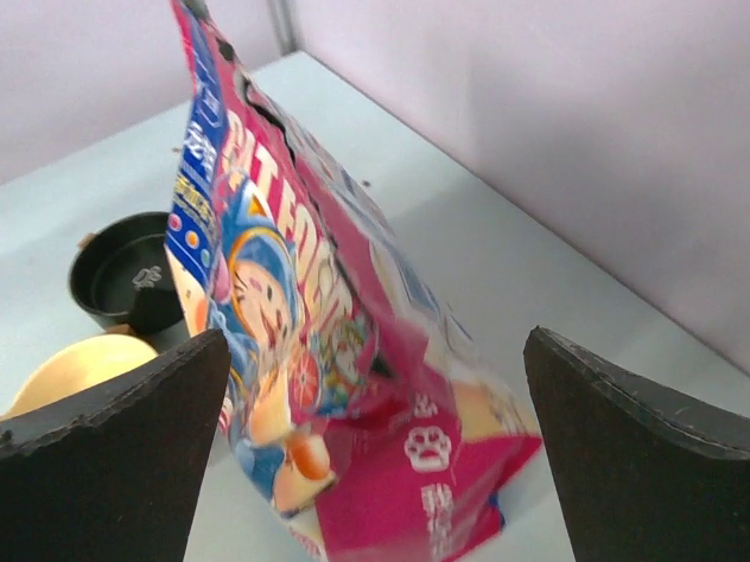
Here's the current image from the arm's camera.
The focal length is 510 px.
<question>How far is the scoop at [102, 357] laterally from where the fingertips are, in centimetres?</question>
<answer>24 cm left.</answer>
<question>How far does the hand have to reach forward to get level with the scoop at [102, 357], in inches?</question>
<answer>6 in.</answer>
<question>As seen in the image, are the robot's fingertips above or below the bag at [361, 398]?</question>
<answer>Above.</answer>
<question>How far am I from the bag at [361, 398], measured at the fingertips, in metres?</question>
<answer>0.03 m.</answer>
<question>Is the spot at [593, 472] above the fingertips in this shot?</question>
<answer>No.</answer>
